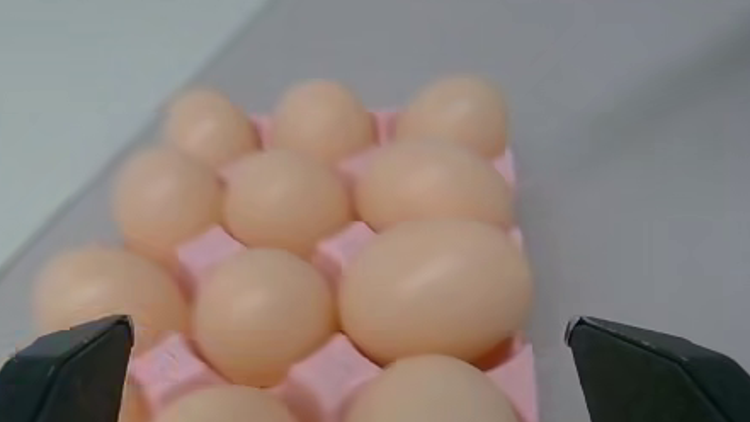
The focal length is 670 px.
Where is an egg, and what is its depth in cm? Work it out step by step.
Pixel: (436, 286)
Endpoints: (338, 294), (530, 286)
Apparent size = √((530 - 338)² + (294 - 286)²) = 192 px
Real size ≈ 4.9 cm
Depth = focal length × real size / apparent size = 670 × 4.9 / 192 = 17.1 cm
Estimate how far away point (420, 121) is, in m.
0.245
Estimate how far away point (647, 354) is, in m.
0.084
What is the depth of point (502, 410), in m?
0.141
